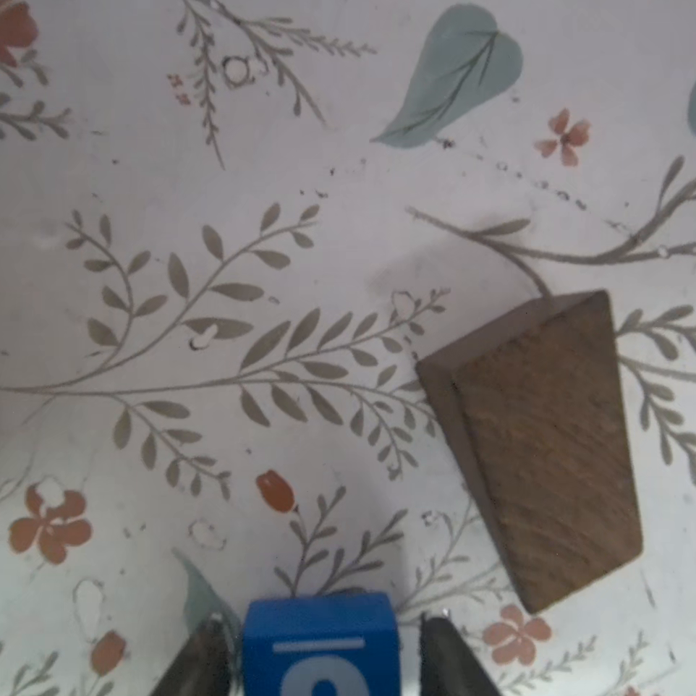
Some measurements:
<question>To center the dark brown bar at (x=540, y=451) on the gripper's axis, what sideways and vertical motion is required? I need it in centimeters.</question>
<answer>It's 4.0 centimeters to the right and 3.5 centimeters up.</answer>
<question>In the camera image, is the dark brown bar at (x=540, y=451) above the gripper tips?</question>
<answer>Yes.</answer>
